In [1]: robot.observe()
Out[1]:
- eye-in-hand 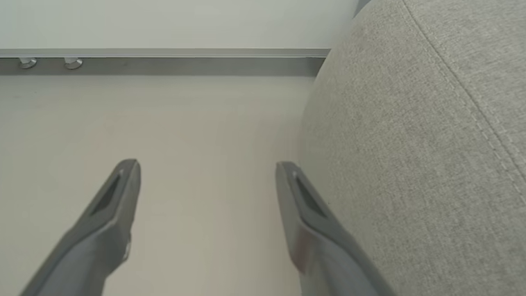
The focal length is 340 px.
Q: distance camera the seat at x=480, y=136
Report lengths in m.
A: approx. 0.203m
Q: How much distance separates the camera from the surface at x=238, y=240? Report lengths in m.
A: approx. 0.480m
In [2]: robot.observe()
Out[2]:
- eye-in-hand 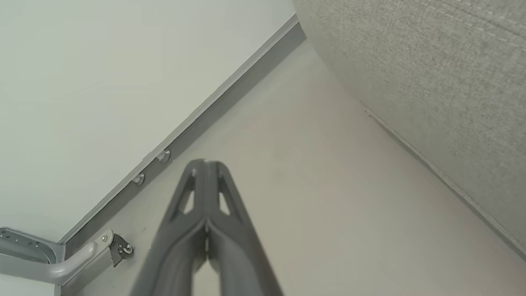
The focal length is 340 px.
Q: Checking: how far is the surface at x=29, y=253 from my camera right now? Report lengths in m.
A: approx. 0.770m
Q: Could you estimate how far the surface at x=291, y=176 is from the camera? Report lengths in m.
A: approx. 0.624m
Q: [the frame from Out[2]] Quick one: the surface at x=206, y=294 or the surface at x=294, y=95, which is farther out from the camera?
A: the surface at x=294, y=95
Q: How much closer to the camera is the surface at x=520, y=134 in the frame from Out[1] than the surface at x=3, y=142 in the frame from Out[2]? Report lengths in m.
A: 0.423m
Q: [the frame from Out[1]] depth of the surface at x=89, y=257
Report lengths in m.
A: approx. 0.069m
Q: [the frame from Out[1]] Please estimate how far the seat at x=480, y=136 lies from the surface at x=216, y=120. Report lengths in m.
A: approx. 0.458m
